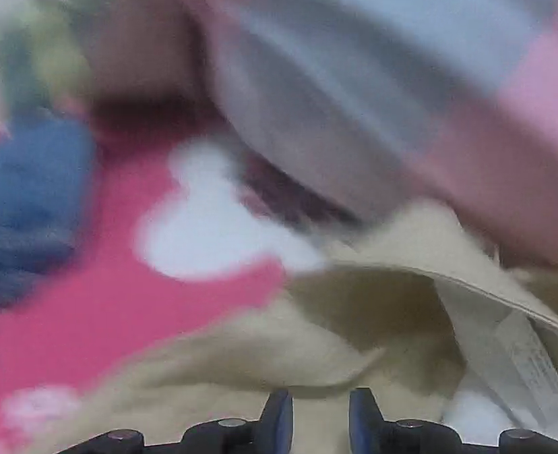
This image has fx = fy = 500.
Operator: Does the spot at [210, 258] lie farther from the camera than the spot at [515, 413]? Answer yes or no.
Robot: Yes
Operator: whether the spot at [100, 217] is farther from the viewer than the spot at [432, 398]
Answer yes or no.
Robot: Yes
Operator: How much more depth does the spot at [14, 183] have than the spot at [338, 361], in cm? A rough figure will do.
Robot: 16
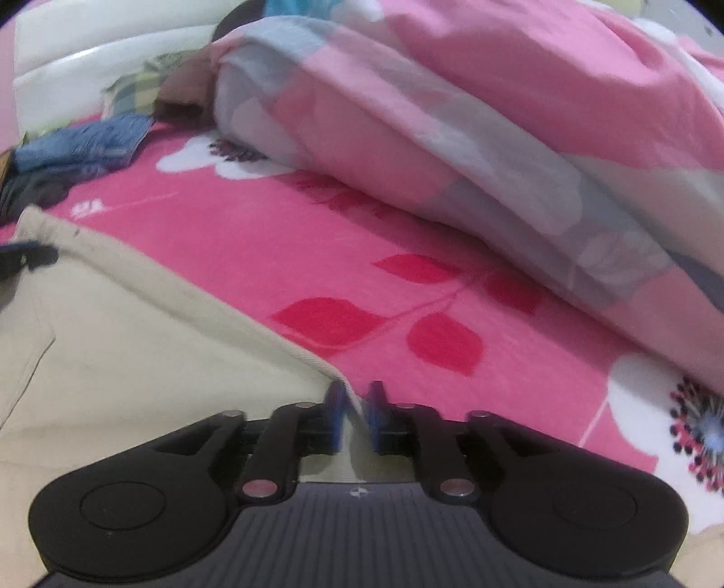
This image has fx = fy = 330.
Operator: Does the spot at [635, 261] lie farther from the camera than the spot at [340, 180]? Answer yes or no.
Robot: No
Operator: whether the spot at [590, 124] is farther from the viewer than the spot at [209, 467]
Answer yes or no.
Robot: Yes
Operator: How much more depth does the spot at [444, 173] have than the spot at [437, 372], in cm? A rough figure will do.
Robot: 5
